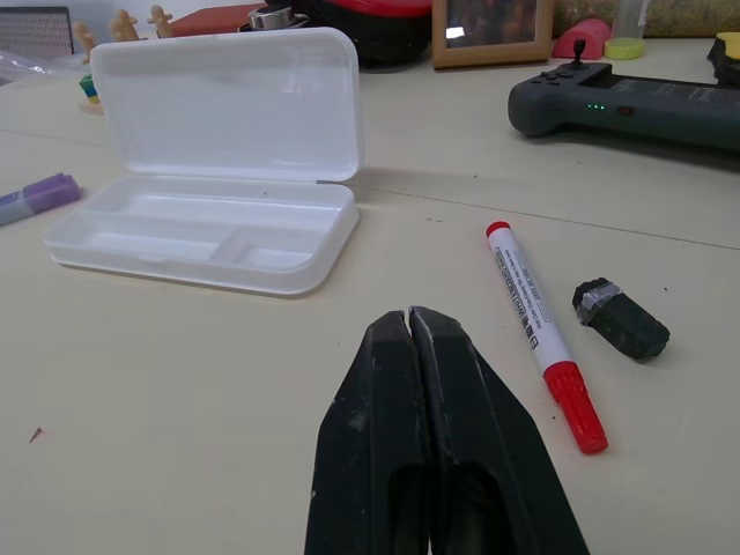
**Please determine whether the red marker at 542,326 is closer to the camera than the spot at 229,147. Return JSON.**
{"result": true}

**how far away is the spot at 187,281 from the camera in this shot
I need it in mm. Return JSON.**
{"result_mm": 250}

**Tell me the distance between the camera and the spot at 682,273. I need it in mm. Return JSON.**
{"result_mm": 209}

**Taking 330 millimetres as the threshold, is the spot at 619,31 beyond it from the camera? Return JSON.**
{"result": true}

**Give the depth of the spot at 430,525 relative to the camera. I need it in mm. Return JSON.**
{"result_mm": 63}

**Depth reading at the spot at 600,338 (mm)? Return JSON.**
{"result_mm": 189}

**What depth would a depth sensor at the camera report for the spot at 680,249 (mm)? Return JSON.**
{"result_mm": 222}

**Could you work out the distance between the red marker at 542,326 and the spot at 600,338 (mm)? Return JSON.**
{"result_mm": 24}

